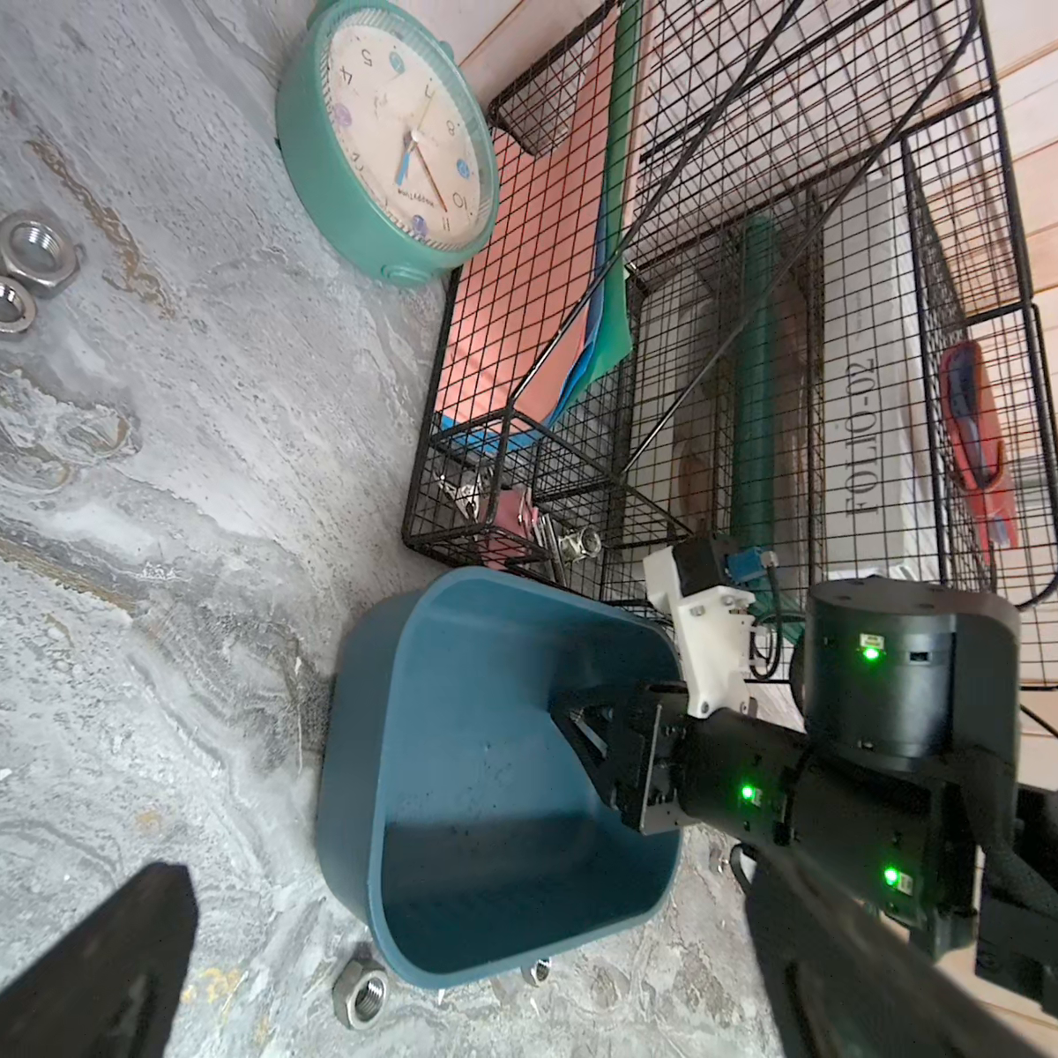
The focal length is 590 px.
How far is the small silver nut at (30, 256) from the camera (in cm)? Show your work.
Real size ≈ 2.5 cm
Edges: (17, 278), (56, 219)
Size in pixels = √((56 − 17)² + (278 − 219)²) = 71 px
Depth = focal length × real size / size in pixels = 590 × 2.5 / 71 = 20.8 cm
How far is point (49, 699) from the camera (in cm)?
21.0
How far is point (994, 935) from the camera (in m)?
0.19
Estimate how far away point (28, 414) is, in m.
0.21
